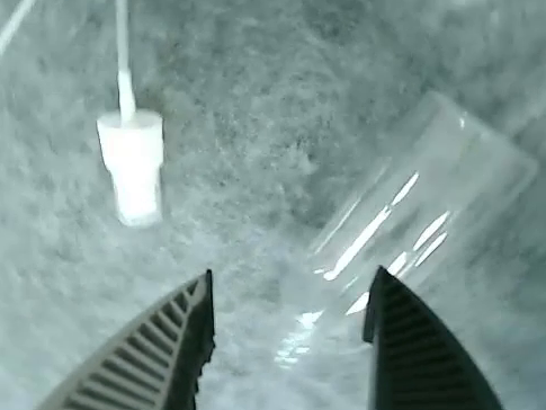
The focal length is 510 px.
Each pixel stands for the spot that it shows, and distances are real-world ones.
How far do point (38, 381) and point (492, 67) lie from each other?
235mm

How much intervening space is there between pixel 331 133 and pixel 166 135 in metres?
0.062

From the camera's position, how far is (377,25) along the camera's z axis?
17.6 cm

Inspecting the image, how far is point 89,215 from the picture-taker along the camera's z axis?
20.4cm

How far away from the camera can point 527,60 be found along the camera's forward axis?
180 mm

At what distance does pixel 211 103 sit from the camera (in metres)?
0.188

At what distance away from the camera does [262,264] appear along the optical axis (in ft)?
0.679

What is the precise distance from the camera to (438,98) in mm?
185

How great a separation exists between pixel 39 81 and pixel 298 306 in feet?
0.437

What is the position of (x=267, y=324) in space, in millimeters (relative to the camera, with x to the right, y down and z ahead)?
(-2, 52, 219)

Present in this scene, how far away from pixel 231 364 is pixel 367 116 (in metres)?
0.125

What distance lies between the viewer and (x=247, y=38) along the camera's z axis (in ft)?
0.591

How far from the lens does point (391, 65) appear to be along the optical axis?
0.593ft

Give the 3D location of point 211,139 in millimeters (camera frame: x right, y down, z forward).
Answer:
(-23, -25, 192)

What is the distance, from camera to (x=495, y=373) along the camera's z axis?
232mm

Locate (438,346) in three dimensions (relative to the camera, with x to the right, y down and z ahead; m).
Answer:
(0.032, 0.028, 0.100)

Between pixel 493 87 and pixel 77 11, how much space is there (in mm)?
146

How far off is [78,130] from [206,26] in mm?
62
